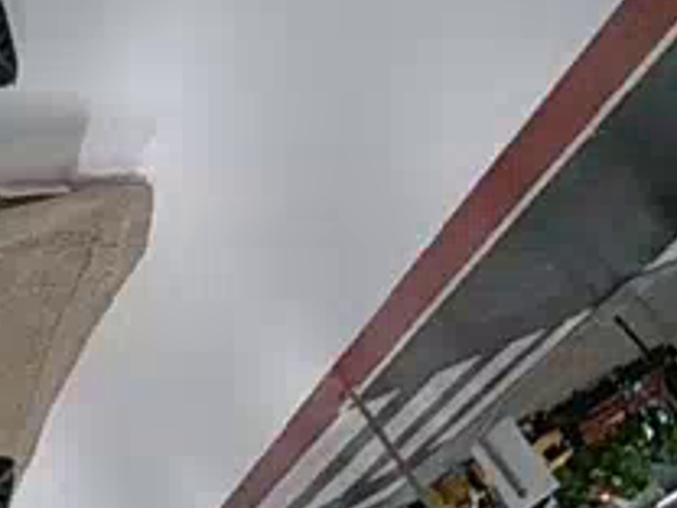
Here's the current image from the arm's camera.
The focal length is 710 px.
Tell me the distance from the viewpoint to the spot at pixel column 561, row 183. Give it in meters. Digits only.
3.30

Tell me the distance from the viewpoint to the spot at pixel column 375, row 372. Give it in meters. Digits only.
4.00

Tell me the distance from the viewpoint to the spot at pixel column 213, row 421. Give it in meters. Digits only.
0.57

Tell me the distance from the viewpoint to the spot at pixel column 248, row 496. Give it in meters. Digits only.
4.59

